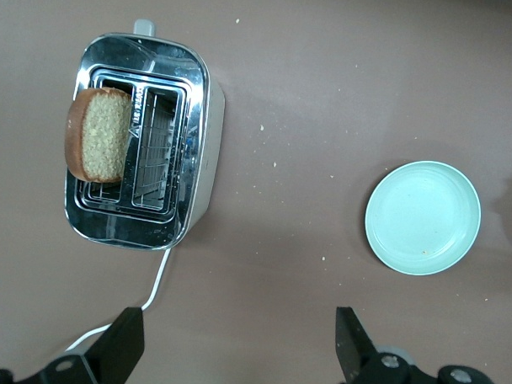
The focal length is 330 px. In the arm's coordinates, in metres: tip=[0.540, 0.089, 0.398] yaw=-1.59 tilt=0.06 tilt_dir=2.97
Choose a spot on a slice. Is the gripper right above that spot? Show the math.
Slice: at (100, 111)
Going straight down, the gripper lands at: (257, 192)
Gap right in the image ≈ -0.161 m
Gap up in the image ≈ 0.122 m
Image right, in the arm's axes = (cos(yaw), sin(yaw)) = (cos(-1.59), sin(-1.59)) = (-0.019, -1.000)
Image up, in the arm's axes = (-sin(yaw), cos(yaw)) = (1.000, -0.019)
Move = gap right * image right + gap up * image up = -0.161 * (-0.019, -1.000) + 0.122 * (1.000, -0.019) = (0.125, 0.159) m
Target = tip + move = (0.540, 0.089) + (0.125, 0.159) = (0.665, 0.248) m
Distance to move = sqrt(0.125^2 + 0.159^2) = 0.202 m
Lined up (within 0.02 m)? 0.202 >= 0.02, so no
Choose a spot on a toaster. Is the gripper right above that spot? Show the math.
Toaster: at (146, 211)
Going straight down, the gripper lands at: (257, 192)
Gap right in the image ≈ -0.126 m
Gap up in the image ≈ 0.007 m (measured parallel to the ground, though from here the point appears below the landing spot)
Image right, in the arm's axes = (cos(yaw), sin(yaw)) = (cos(-1.59), sin(-1.59)) = (-0.019, -1.000)
Image up, in the arm's axes = (-sin(yaw), cos(yaw)) = (1.000, -0.019)
Move = gap right * image right + gap up * image up = -0.126 * (-0.019, -1.000) + 0.007 * (1.000, -0.019) = (0.009, 0.126) m
Target = tip + move = (0.540, 0.089) + (0.009, 0.126) = (0.549, 0.215) m
Distance to move = sqrt(0.009^2 + 0.126^2) = 0.126 m
Lined up (within 0.02 m)? 0.126 >= 0.02, so no
